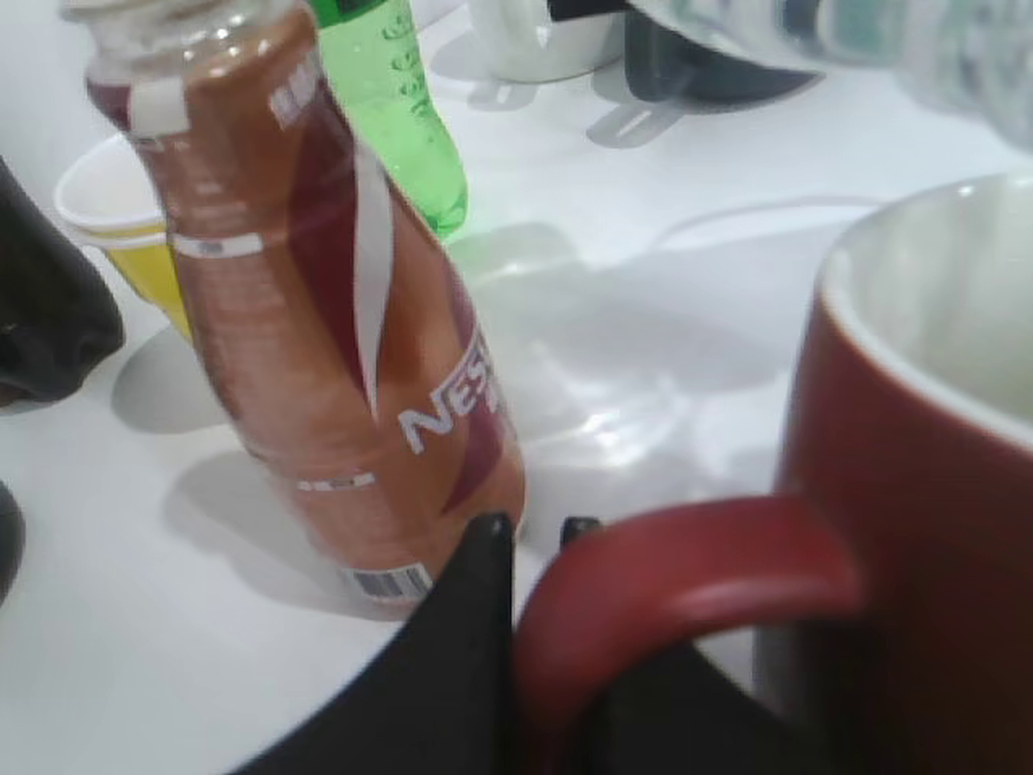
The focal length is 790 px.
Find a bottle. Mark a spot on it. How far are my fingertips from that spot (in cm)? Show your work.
Where the fingertips would meet: at (535, 593), depth ≈ 12.0 cm
Bottle: at (339, 339), depth ≈ 14.2 cm
Forward = object depth - fingertip depth = 14.2 - 12.0 = 2.2 cm
Right of the fingertips ≈ -3.5 cm
Down from the fingertips ≈ -3.9 cm
Straight-line distance = √(forward² + right² + down²) = √(2.2² + (-3.5)² + (-3.9)²) = 5.7 cm
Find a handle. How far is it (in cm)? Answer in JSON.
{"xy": [657, 580], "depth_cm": 7.2}
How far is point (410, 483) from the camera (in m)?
0.16
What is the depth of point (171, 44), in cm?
11.5
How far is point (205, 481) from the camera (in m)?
0.25
